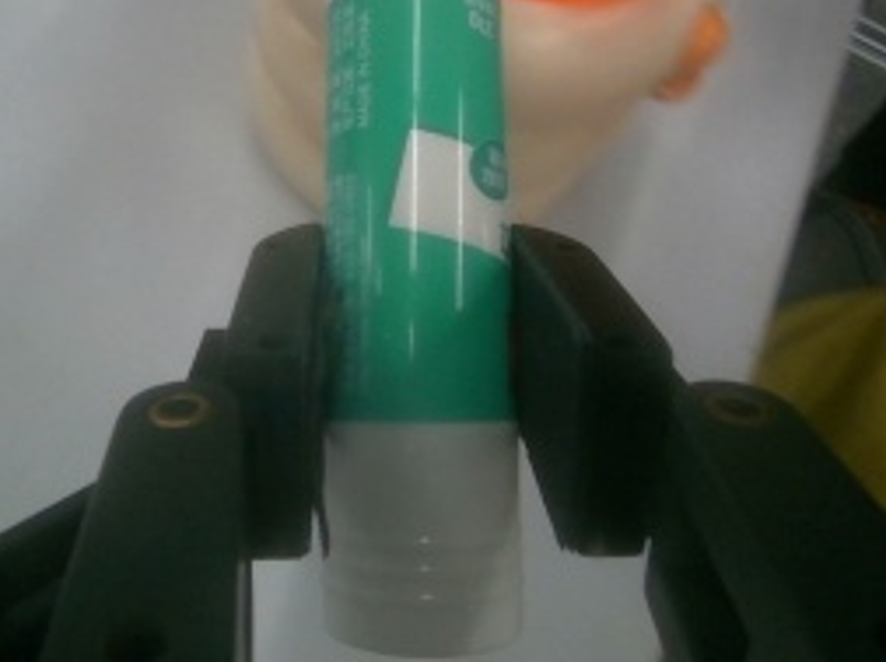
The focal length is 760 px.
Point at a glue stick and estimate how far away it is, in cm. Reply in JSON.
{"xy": [421, 583], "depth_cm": 7.4}
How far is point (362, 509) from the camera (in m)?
0.076
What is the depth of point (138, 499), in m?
0.056
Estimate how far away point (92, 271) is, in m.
0.207
